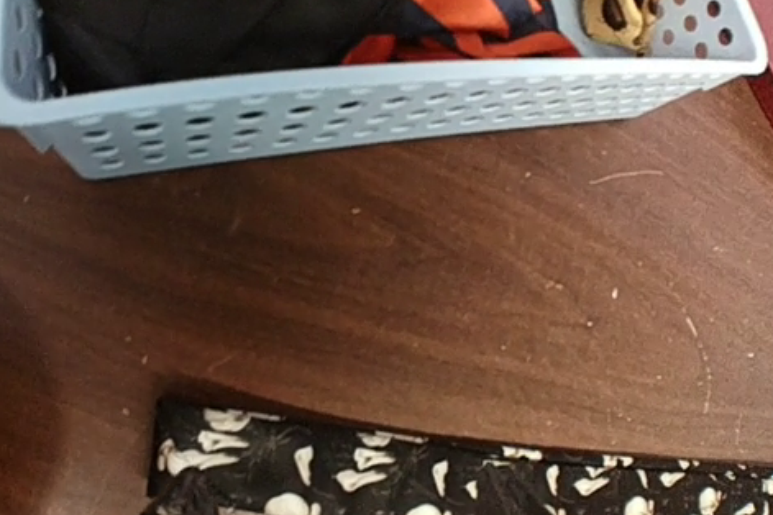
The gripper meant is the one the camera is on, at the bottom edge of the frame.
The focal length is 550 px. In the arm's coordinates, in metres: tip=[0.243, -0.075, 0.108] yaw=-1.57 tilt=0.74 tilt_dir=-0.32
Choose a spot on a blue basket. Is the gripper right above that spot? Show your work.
Blue basket: pixel (375, 104)
Going straight down, the gripper lands at: (275, 430)
Error right in the image ≈ 0.020 m
Error up in the image ≈ 0.098 m
Image right, in the arm's axes = (cos(yaw), sin(yaw)) = (cos(-1.57), sin(-1.57)) = (0.001, -1.000)
Image up, in the arm's axes = (-sin(yaw), cos(yaw)) = (1.000, 0.001)
Move = error right × image right + error up × image up = 0.020 × (0.001, -1.000) + 0.098 × (1.000, 0.001) = (0.098, -0.020) m
New position = tip + move = (0.243, -0.075) + (0.098, -0.020) = (0.341, -0.095) m
Distance to move = √(0.098² + (-0.020)²) = 0.100 m
Lined up (within 0.02 m)? 0.100 ≥ 0.02, so no
